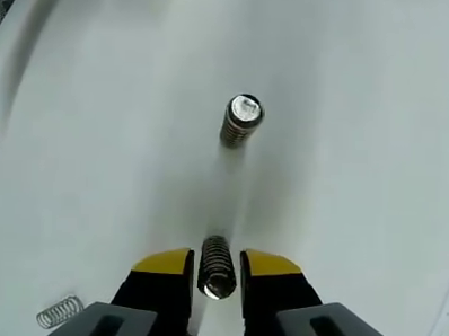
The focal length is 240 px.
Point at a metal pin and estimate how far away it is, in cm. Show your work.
Position in the image: (244, 109)
Opposite edges: (225, 110), (251, 131)
Span in pixels = √((251 − 225)² + (131 − 110)²) = 33 px
Actual span ≈ 1.3 cm
Distance = focal length × actual span ÷ span in pixels = 240 × 1.3 ÷ 33 = 9.5 cm
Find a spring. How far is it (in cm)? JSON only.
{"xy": [217, 273], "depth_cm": 9.1}
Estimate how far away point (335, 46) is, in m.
0.156
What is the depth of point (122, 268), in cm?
13.3
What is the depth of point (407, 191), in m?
0.141
